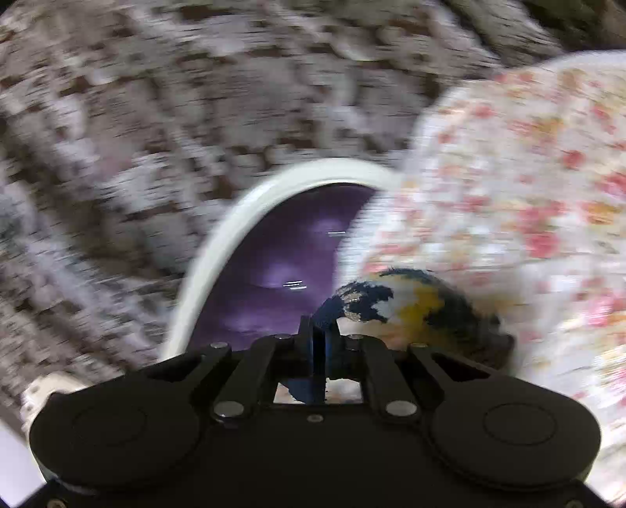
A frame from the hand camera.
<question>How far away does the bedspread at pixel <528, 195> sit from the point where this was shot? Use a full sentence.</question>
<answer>The bedspread at pixel <528, 195> has a depth from the camera of 17.5cm.</answer>
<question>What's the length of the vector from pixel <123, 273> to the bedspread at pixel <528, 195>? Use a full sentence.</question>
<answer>distance from pixel <123, 273> to the bedspread at pixel <528, 195> is roughly 50.1cm</answer>
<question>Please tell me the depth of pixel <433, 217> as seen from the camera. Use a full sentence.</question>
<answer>Judging by eye, pixel <433, 217> is 28.2cm from the camera.</answer>
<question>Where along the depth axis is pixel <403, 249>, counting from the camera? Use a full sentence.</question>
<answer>The range from the camera to pixel <403, 249> is 30.1cm.</answer>
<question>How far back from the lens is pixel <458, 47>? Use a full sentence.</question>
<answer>The picture puts pixel <458, 47> at a depth of 29.5cm.</answer>
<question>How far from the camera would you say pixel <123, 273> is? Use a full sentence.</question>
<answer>The distance from the camera to pixel <123, 273> is 37.5cm.</answer>
